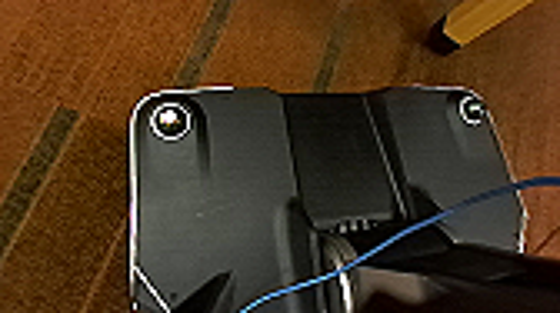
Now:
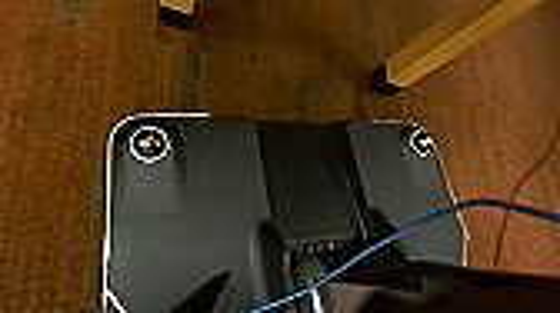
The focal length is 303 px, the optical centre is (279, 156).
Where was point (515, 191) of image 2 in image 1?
out of view
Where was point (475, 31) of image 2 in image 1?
out of view
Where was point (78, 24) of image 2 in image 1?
out of view
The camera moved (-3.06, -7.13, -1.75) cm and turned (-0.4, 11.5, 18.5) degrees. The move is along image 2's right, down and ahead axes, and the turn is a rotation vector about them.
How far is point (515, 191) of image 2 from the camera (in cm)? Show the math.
Same point in image 1: out of view, so can't triangulate
Depth ≈ 121.6 cm
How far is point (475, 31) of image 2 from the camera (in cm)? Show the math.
Same point in image 1: out of view, so can't triangulate
Depth ≈ 76.1 cm
